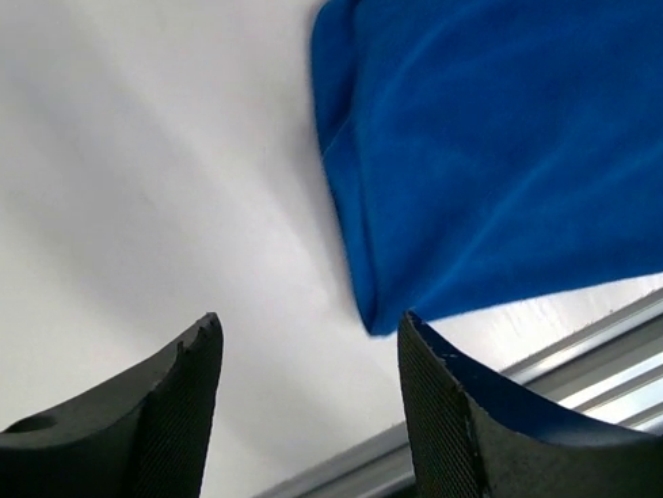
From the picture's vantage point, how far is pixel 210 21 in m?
0.212

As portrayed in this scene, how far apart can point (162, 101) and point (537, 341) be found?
23.1 cm

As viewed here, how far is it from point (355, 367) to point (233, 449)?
95 millimetres

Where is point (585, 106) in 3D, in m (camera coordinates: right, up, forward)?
(0.108, 0.061, 0.231)

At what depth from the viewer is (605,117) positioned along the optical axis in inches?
9.19

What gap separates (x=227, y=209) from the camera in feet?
0.817

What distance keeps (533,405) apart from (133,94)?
20.1 centimetres

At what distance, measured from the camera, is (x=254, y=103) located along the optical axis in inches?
8.98

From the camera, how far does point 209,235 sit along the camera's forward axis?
255mm

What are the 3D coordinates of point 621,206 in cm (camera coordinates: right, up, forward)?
(13.6, 2.0, 25.4)

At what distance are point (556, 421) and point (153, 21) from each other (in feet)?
0.670

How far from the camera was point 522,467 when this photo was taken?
0.062 metres

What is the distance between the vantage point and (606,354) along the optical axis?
0.317 meters

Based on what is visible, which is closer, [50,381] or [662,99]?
[662,99]

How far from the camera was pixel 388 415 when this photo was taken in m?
0.317

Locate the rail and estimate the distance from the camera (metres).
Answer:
(635, 338), 0.316 metres

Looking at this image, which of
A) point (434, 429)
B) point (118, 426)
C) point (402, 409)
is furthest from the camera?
point (402, 409)
